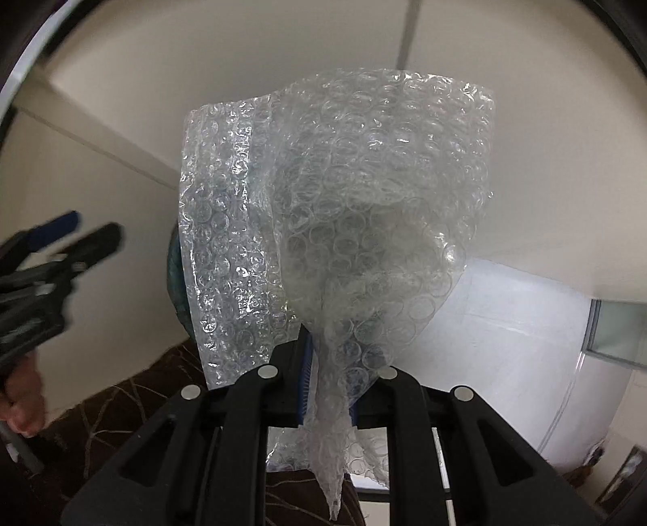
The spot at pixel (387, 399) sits 6 cm from the camera.
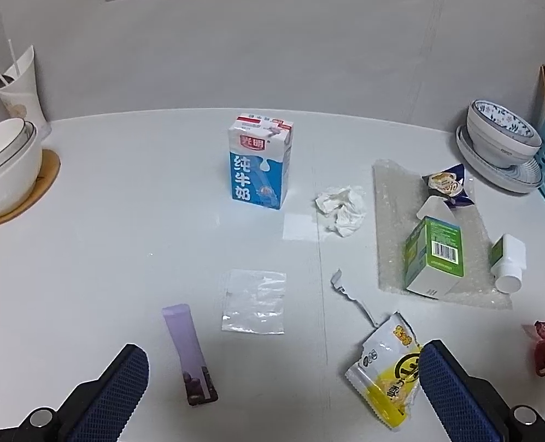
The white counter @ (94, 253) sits 36 cm from the camera.
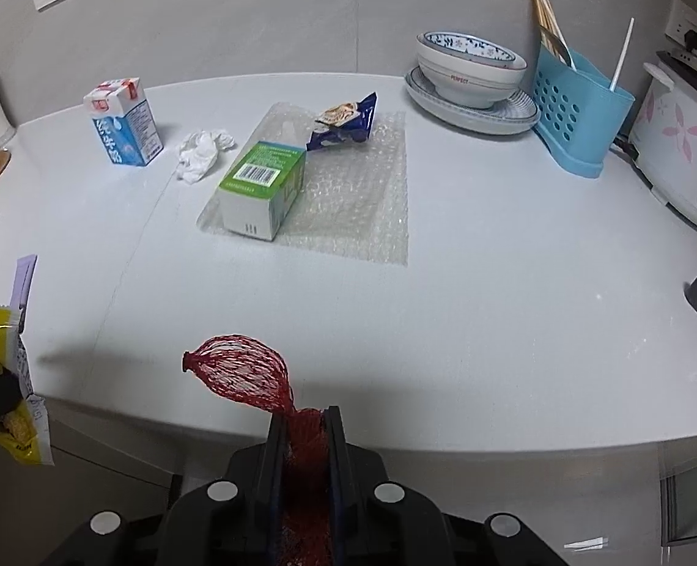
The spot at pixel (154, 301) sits 28 cm from the camera.
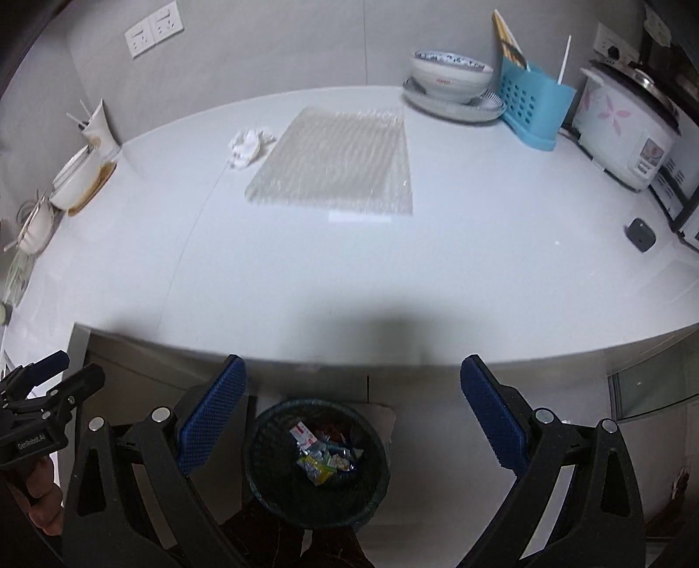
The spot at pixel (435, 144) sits 33 cm from the camera.
